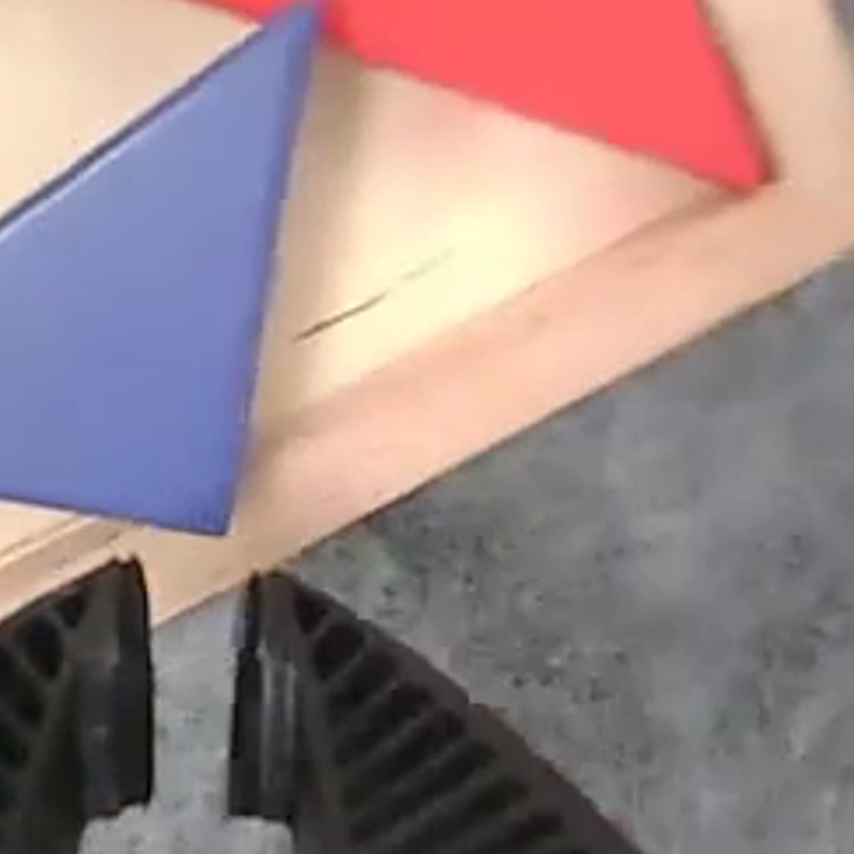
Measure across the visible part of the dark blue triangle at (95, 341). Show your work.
Actual size ~ 3.7 cm
Opposite edges: (4, 215), (229, 524)
Size in pixels = sqrt((229 - 4)**2 + (524 - 215)**2) = 382 px
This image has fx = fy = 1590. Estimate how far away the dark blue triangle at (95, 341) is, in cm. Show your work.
Depth = focal length * actual size / size in pixels = 1590 * 3.7 / 382 = 15.4 cm
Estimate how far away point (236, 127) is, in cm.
14.8
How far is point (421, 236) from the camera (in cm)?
16.0
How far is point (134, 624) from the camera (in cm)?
12.6
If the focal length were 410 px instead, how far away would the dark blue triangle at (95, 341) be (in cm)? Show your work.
Depth = focal length * actual size / size in pixels = 410 * 3.7 / 382 = 4.0 cm
